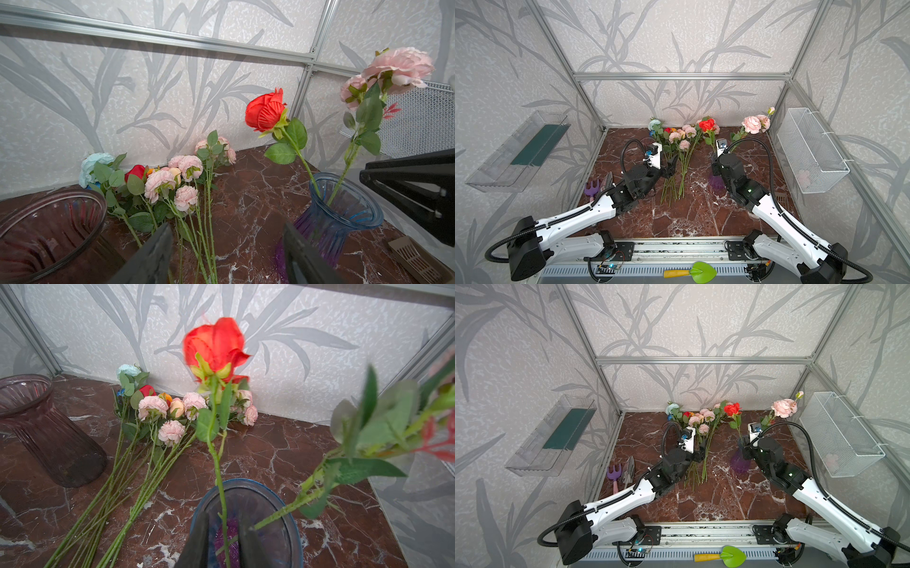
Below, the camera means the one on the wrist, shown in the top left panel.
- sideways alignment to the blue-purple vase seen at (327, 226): 15.8 cm to the right.
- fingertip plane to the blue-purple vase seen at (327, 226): 10.2 cm.
